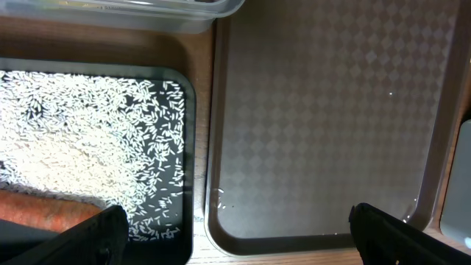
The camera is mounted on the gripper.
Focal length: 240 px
How far laterally do the gripper fingers have to travel to be aligned with the black tray at pixel column 167, row 251?
Answer: Left 72 millimeters.
Tell the distance of the fingers tips to the carrot.
Answer: 203 millimeters.
What horizontal-and-vertical displacement aligns the gripper with the brown serving tray at pixel column 341, row 70?
Answer: Right 115 millimeters, then up 18 millimeters.
Is moving up or moving down in the wrist cam view what aims the gripper at the black tray at pixel column 167, row 251?
Answer: Down.
Please report the distance between the lens and the black tray at pixel column 167, row 251.
Answer: 248 millimeters.
